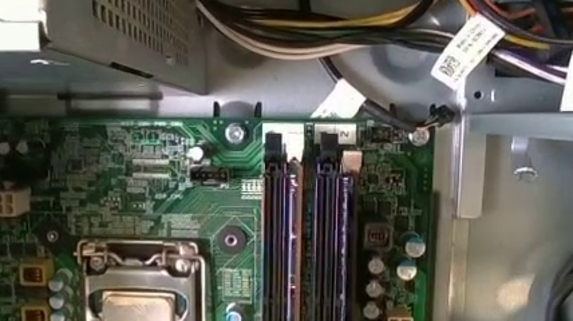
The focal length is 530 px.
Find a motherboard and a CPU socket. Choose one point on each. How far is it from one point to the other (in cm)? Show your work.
Motherboard: at (32, 269), depth ≈ 21.6 cm
CPU socket: at (146, 286), depth ≈ 21.6 cm
Difference across the image ≈ 4.7 cm
Depth difference = 21.6 - 21.6 = 0.0 cm
Straight-line distance = √(difference across the image² + depth difference²) = √(4.7² + 0.0²) = 4.7 cm
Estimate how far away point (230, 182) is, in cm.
21.4
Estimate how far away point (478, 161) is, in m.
0.21
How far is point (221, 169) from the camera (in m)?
0.21
